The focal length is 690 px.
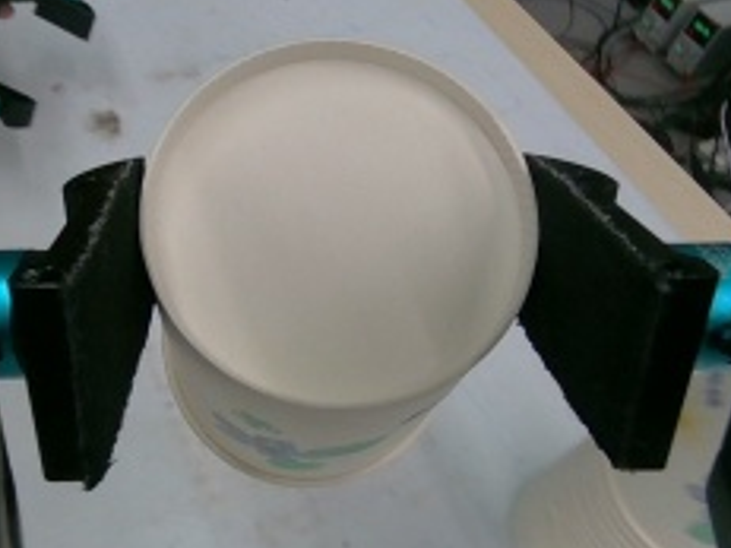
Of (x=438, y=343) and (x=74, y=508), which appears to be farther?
(x=74, y=508)

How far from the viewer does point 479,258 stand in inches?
3.89

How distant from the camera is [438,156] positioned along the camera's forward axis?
4.06 inches

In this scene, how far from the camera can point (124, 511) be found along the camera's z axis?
0.32 m

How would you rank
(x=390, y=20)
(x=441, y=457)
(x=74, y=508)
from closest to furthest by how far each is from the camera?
(x=74, y=508) < (x=441, y=457) < (x=390, y=20)

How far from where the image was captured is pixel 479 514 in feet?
1.19

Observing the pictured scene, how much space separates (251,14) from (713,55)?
4.788ft

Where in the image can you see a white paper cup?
[337,248]

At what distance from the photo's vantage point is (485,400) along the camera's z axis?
1.305 feet

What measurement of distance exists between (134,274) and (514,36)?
598 mm

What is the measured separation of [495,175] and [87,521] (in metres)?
0.29

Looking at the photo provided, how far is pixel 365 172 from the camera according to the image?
10.1cm

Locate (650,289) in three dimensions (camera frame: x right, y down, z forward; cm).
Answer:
(3.0, 0.2, 7.9)

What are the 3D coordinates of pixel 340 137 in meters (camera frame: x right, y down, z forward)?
(-0.004, -0.020, 0.102)

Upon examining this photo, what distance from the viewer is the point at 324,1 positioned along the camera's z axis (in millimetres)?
584

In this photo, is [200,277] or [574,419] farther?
[574,419]

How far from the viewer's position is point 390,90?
0.11 metres

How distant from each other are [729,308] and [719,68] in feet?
6.06
